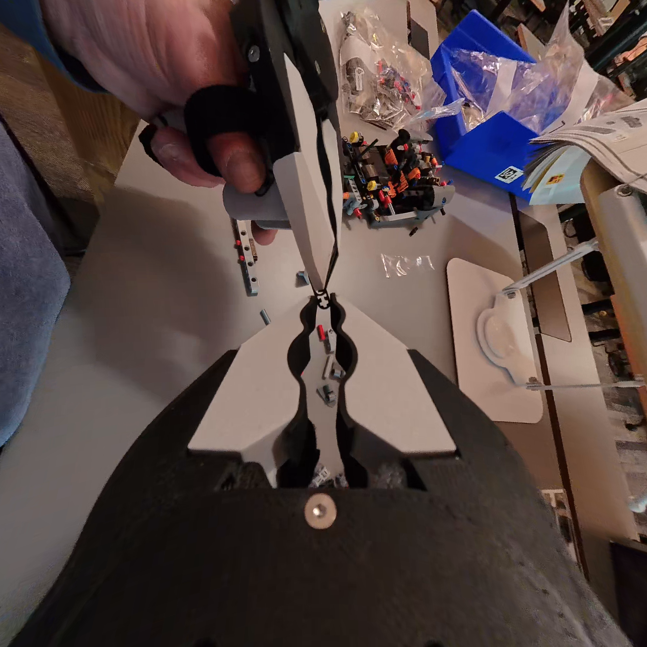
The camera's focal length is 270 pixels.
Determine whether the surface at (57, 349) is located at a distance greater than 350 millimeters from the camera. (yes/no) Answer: no
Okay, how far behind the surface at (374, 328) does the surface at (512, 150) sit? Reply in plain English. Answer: Estimated 331 millimeters.
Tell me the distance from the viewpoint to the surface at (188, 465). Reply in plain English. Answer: It's 60 millimeters away.
